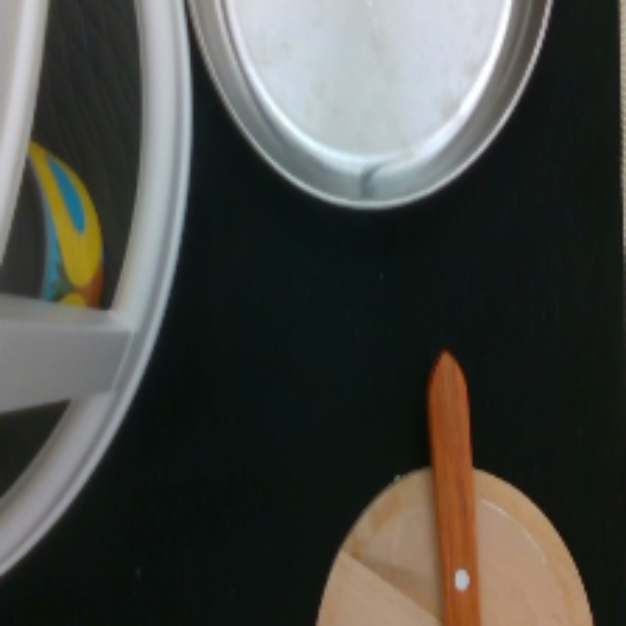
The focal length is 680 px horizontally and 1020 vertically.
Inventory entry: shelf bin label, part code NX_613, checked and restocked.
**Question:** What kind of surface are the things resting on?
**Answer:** A dark, nearly black surface

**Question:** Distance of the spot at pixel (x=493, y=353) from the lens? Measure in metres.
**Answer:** 0.315 meters.

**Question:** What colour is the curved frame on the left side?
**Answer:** The curved frame is light grey.

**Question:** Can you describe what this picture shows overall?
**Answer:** A round metal pan or dish sits at the top, and a pale wooden piece with a rounded edge is at the bottom with a reddish-brown wooden handle lying over it. On the left, a curved light grey frame partly surrounds a colourful object. Everything is seen against a dark background.

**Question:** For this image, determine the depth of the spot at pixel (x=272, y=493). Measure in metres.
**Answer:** 0.312 meters.

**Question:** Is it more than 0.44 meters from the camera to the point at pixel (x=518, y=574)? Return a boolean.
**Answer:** False

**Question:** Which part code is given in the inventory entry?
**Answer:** The part code given is NX_613.

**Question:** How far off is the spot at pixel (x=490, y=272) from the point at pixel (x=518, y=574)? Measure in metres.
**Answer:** 0.091 meters.

